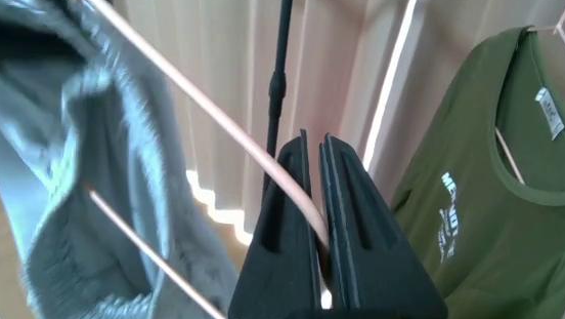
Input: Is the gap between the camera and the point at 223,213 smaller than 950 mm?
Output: No.
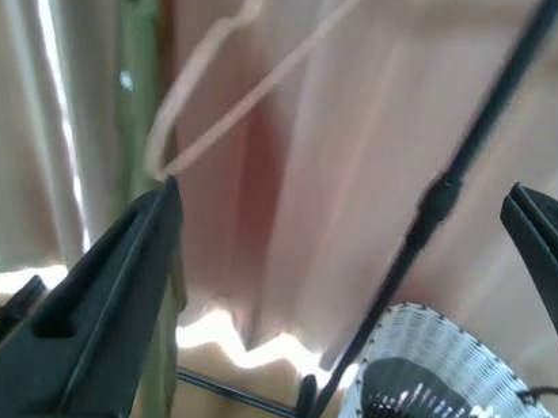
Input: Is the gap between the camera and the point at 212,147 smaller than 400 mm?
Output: No.
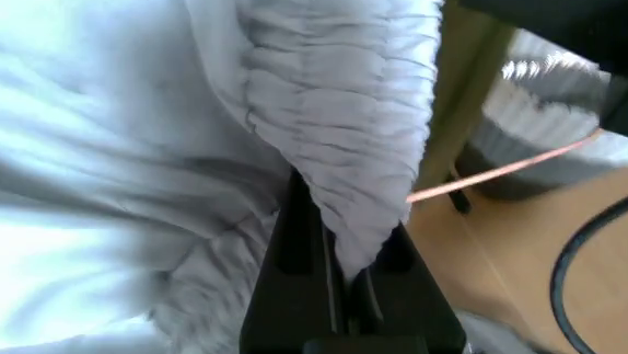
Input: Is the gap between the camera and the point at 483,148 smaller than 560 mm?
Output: No.
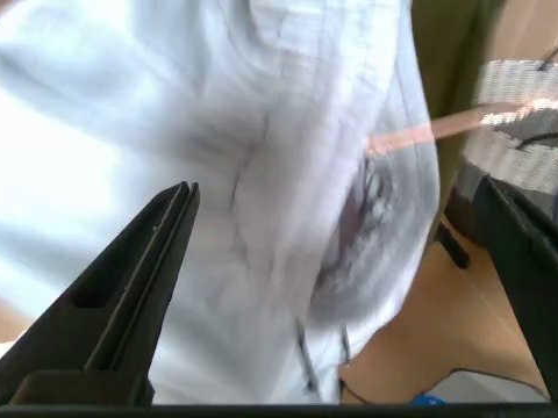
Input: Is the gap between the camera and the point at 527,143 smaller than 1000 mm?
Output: Yes.
